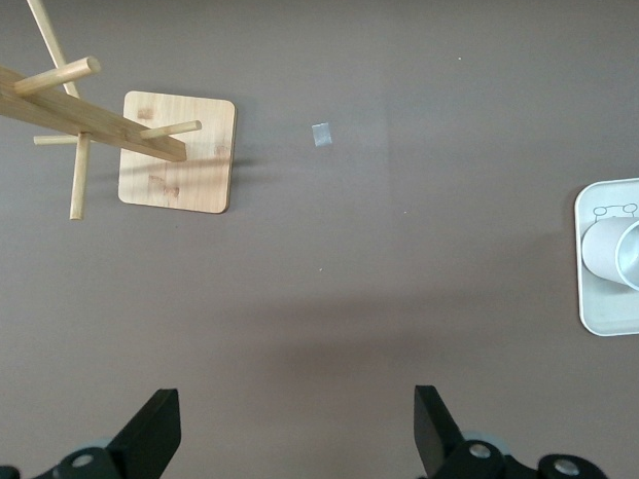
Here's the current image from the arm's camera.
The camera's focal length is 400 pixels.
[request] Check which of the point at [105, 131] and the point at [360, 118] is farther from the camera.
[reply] The point at [360, 118].
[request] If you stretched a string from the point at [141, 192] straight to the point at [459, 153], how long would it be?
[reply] 46.1 cm.
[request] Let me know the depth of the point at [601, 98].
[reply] 54.0 cm.
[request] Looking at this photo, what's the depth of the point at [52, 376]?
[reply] 62.1 cm.
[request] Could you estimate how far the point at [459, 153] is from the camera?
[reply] 55.8 cm.
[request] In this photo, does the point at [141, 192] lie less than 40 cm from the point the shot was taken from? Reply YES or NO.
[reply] NO.
